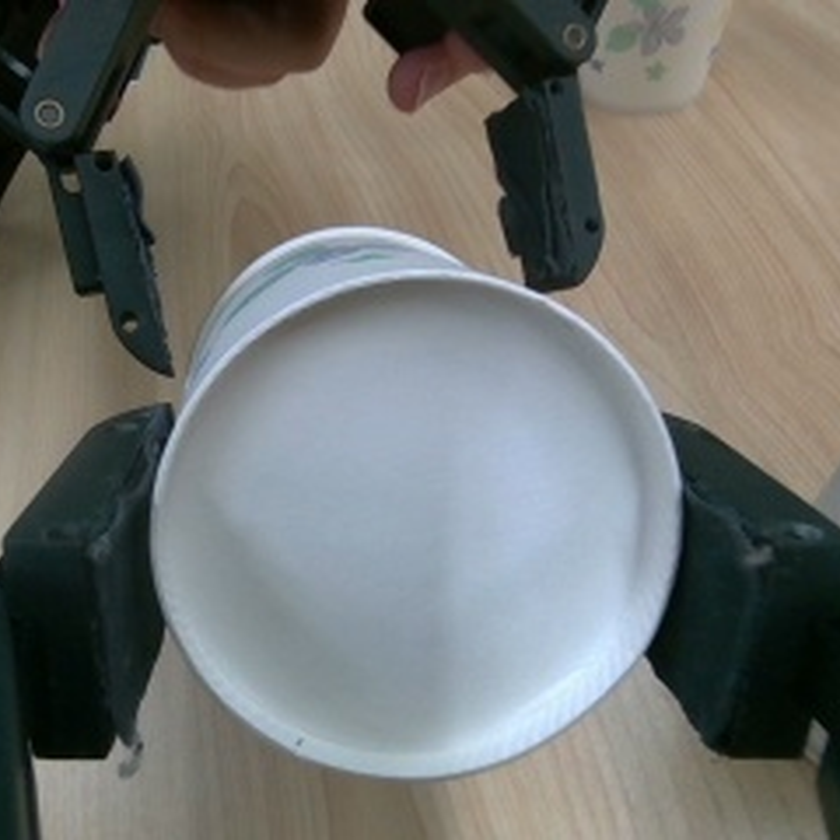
- width across the cup seen at [400, 540]: 0.05 meters
- lens-to-cup seen at [400, 540] distance: 0.08 meters
